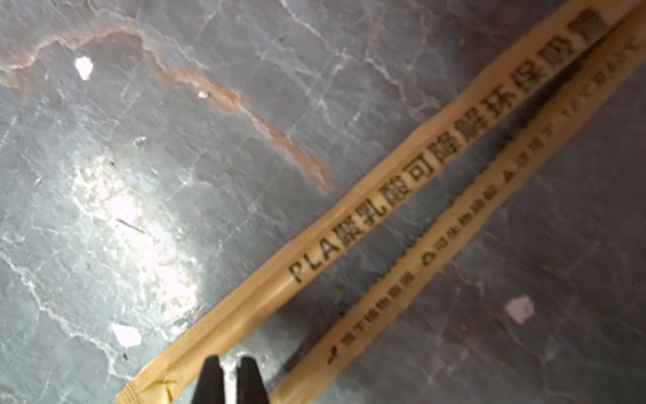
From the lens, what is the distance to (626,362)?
0.446ft

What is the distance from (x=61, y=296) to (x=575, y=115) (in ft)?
0.515

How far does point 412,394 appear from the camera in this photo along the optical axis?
132 millimetres

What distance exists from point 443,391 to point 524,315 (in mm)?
30

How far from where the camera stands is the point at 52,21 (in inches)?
4.09

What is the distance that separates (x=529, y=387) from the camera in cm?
13.5

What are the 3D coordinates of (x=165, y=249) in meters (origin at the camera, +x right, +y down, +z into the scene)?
(-0.049, 0.014, 0.118)

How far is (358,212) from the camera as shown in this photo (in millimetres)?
120

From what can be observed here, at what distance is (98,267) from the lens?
0.117 metres

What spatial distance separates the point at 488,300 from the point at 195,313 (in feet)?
0.279

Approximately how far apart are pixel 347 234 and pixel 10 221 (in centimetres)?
10.6

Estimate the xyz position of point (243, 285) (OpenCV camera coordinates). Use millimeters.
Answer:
(-25, 23, 121)

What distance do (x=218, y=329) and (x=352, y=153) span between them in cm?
6.3

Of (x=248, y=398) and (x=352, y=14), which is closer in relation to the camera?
(x=248, y=398)

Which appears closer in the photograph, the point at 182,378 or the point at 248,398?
the point at 248,398

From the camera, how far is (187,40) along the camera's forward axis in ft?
0.359

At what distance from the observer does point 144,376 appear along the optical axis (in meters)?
0.123

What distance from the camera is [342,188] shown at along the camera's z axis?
0.121m

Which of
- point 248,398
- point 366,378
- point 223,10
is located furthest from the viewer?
point 366,378

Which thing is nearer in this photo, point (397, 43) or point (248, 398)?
point (248, 398)

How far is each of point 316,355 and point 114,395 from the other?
0.066 m

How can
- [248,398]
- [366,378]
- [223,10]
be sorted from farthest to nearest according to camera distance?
[366,378] > [223,10] > [248,398]

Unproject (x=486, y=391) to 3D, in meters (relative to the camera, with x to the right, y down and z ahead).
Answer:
(0.044, 0.049, 0.134)
